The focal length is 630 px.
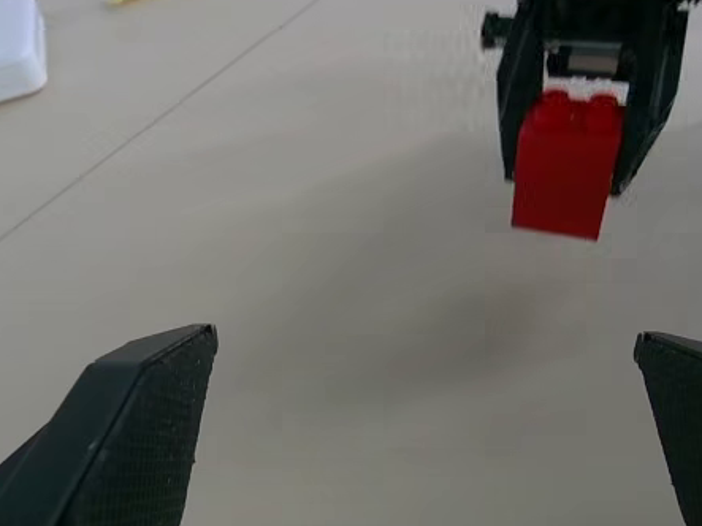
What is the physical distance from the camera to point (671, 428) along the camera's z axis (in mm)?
88

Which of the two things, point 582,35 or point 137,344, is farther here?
point 582,35

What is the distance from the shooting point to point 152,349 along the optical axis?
83mm

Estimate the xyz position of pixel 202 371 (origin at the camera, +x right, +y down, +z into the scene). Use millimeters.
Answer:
(-23, 17, 96)

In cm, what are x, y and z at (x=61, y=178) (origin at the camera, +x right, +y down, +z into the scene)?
(-18.2, -5.3, 40.6)

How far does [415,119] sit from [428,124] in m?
0.011

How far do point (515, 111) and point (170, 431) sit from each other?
187 mm

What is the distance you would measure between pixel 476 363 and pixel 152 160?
0.268 meters

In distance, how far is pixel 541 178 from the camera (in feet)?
0.714

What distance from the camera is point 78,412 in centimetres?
6.8

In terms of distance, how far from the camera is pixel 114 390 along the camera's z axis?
7.1cm

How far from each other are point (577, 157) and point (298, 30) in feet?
1.293

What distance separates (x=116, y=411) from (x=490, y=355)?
168mm

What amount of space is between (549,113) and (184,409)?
0.575ft

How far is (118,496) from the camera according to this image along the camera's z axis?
0.065 m

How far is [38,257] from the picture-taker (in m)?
0.340

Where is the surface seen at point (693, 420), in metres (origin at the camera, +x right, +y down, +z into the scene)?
(0.047, 0.022, 0.082)

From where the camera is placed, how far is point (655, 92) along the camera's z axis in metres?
0.211

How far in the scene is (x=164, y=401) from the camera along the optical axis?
0.078 meters
